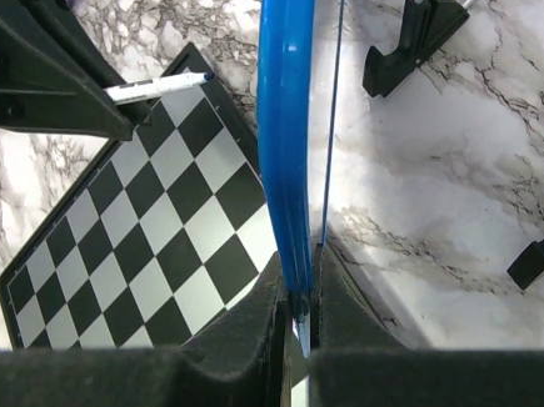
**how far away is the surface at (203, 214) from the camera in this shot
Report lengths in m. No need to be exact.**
0.36

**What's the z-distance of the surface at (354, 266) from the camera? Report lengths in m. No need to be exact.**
0.31

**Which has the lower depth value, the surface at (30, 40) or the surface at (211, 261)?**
surface at (30, 40)

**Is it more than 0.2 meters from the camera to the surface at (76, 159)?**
Yep

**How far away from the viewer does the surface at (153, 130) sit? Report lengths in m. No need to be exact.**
0.41

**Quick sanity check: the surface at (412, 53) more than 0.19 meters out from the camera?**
Yep

